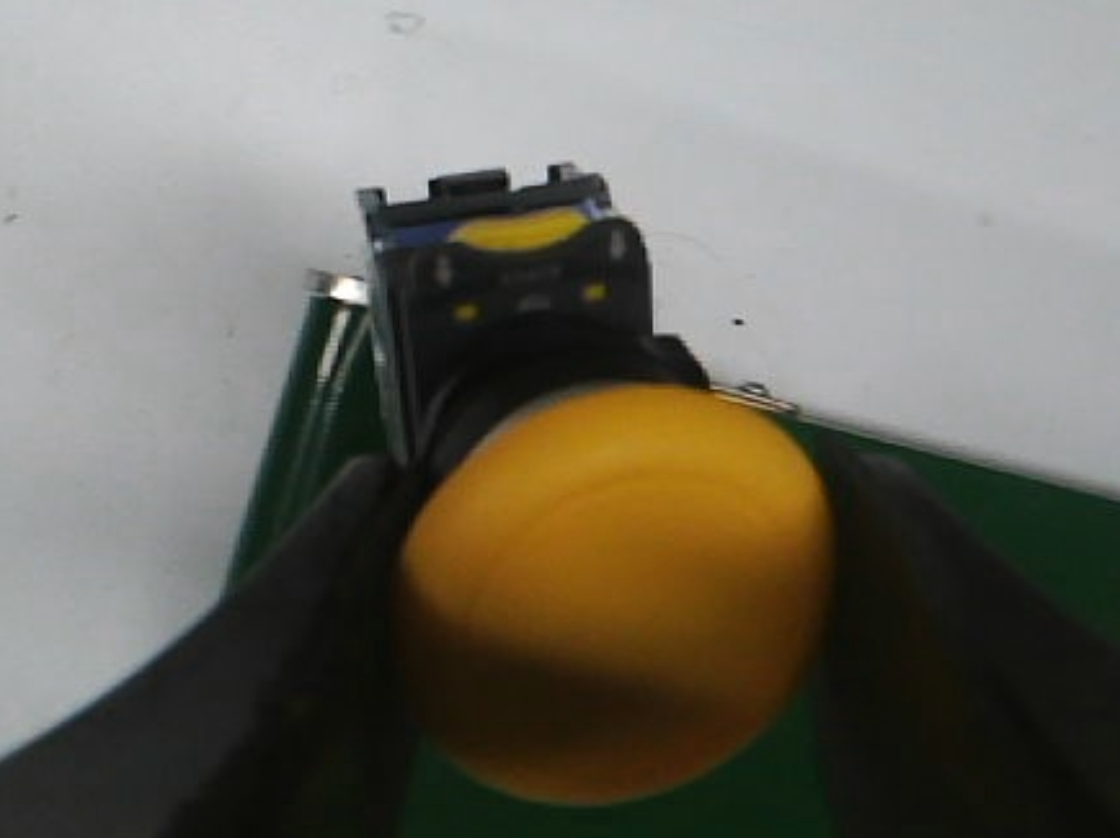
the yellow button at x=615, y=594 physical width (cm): 3.7
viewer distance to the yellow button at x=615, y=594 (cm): 10.5
